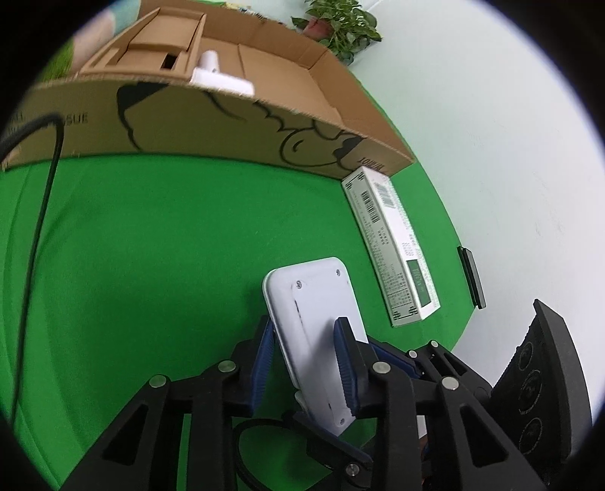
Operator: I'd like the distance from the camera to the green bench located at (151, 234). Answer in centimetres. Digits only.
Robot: 12.1
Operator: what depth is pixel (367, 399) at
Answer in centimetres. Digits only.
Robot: 6.3
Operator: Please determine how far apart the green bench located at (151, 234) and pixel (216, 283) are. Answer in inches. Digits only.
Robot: 2.1
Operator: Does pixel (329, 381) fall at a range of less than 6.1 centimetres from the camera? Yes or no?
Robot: no
